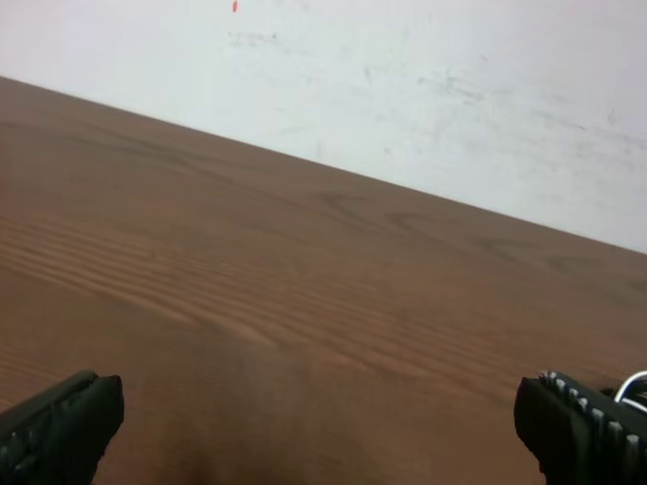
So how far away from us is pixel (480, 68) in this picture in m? 0.526
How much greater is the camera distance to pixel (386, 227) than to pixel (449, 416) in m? 0.205
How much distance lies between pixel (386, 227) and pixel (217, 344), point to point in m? 0.264
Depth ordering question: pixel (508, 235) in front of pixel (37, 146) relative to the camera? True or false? False
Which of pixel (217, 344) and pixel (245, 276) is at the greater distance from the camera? pixel (245, 276)
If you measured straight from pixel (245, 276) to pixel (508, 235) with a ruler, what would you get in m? 0.365
